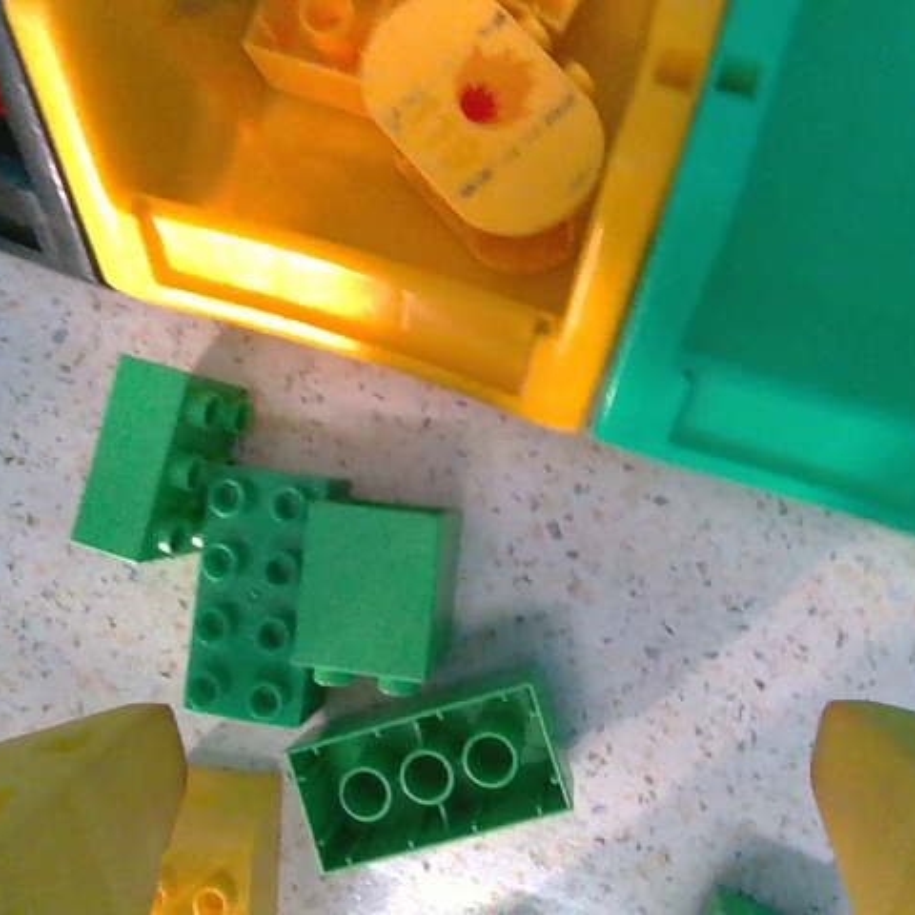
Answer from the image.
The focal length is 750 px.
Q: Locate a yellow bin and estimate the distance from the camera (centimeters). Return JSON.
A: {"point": [313, 286], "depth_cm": 16.3}
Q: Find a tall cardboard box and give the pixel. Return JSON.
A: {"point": null}
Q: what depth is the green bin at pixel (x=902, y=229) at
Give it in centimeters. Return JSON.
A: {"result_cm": 18.4}
